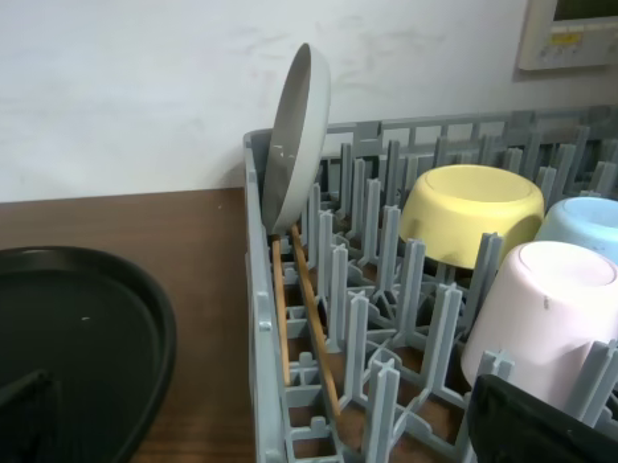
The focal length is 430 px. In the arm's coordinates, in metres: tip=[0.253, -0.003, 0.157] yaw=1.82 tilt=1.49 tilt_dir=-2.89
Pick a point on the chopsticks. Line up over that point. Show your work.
Chopsticks: pixel (314, 319)
Spot straight below the gripper: below the image
Gap right in the image ≈ 0.029 m
Gap up in the image ≈ 0.193 m
Image right, in the arm's axes = (cos(yaw), sin(yaw)) = (cos(1.82), sin(1.82)) = (-0.247, 0.969)
Image up, in the arm's axes = (-sin(yaw), cos(yaw)) = (-0.969, -0.247)
Move = gap right * image right + gap up * image up = 0.029 * (-0.247, 0.969) + 0.193 * (-0.969, -0.247) = (-0.194, -0.020) m
New position = tip + move = (0.253, -0.003) + (-0.194, -0.020) = (0.059, -0.023) m
Length of the move = sqrt((-0.194)^2 + (-0.020)^2) = 0.195 m
Lined up before moving (within 0.02 m)? 0.195 >= 0.02, so no
